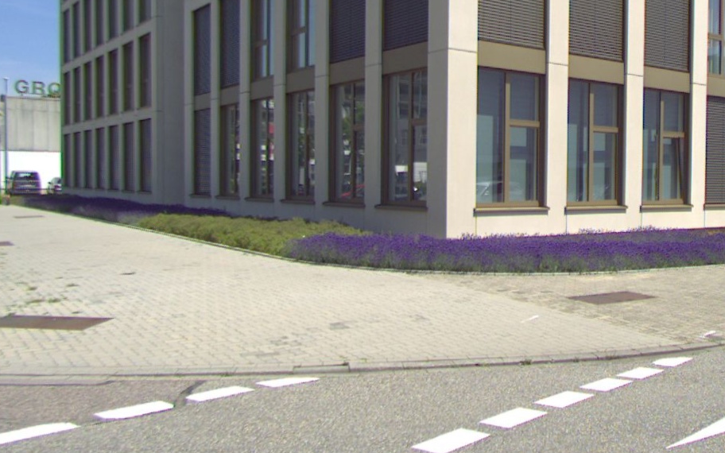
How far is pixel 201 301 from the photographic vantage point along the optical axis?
10.6 metres

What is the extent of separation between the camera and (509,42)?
56.5ft

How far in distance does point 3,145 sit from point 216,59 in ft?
149

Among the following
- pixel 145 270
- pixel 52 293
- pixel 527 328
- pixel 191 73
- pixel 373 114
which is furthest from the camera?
pixel 191 73

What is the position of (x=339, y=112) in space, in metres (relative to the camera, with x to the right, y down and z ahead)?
(-0.57, -2.92, 21.26)

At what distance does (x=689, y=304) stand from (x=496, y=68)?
8323 millimetres

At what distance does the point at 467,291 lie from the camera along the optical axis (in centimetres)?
1111

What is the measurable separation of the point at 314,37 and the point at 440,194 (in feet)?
22.9

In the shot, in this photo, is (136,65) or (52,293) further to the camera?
(136,65)

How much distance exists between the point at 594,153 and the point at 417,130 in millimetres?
4621

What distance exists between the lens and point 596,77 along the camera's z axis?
18.4 metres

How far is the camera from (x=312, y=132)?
868 inches

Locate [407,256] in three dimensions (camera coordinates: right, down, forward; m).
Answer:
(0.76, 0.48, 13.20)

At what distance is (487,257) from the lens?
1301cm

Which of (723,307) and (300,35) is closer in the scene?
(723,307)

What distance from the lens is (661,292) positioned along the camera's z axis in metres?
10.9

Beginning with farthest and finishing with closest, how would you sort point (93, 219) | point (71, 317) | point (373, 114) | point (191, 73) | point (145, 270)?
point (191, 73), point (93, 219), point (373, 114), point (145, 270), point (71, 317)

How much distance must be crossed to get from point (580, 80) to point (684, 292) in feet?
31.6

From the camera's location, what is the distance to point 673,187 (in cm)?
2075

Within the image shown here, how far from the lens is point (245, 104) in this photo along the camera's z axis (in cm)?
2576

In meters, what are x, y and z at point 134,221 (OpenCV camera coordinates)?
(-6.26, -0.16, 23.68)

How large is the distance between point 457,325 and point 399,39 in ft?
34.6

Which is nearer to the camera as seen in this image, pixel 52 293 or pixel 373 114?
pixel 52 293
